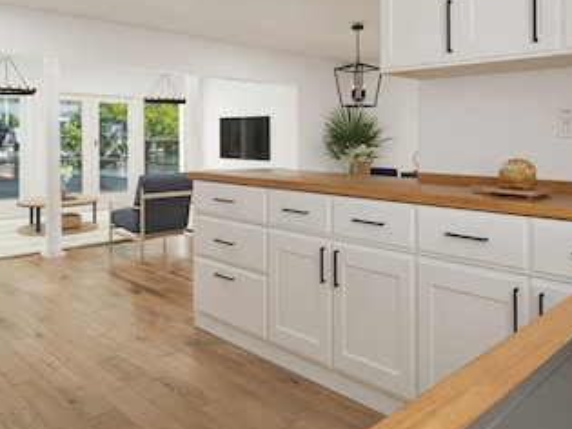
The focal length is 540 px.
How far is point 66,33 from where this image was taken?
516cm

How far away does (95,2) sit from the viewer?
470cm

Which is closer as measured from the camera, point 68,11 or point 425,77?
point 425,77

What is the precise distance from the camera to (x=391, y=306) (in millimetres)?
2261

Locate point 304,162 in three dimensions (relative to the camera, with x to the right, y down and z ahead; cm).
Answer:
(25, -76, 770)

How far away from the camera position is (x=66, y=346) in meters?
3.11

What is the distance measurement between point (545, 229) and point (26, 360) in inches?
101

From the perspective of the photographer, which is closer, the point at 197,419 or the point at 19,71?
the point at 197,419

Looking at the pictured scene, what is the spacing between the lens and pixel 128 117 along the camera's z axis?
8.92 meters

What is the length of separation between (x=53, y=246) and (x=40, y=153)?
11.0 ft

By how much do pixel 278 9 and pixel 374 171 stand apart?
2660 millimetres

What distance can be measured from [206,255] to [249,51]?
4334 millimetres

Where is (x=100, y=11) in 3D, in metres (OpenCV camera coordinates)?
(-1.78, -1.95, 5.02)

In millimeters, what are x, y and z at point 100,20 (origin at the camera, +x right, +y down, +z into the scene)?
(-1902, -1989, 5374)

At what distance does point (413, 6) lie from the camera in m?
2.36

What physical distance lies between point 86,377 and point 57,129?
3592 millimetres

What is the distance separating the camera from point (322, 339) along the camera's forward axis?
255 centimetres

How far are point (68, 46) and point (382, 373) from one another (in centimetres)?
447

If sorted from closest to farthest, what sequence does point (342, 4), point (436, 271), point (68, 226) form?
point (436, 271) → point (342, 4) → point (68, 226)

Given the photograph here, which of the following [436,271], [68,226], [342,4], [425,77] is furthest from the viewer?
[68,226]

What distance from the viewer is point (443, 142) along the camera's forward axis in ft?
9.10

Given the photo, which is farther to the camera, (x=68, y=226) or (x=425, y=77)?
(x=68, y=226)

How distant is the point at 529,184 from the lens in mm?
2128
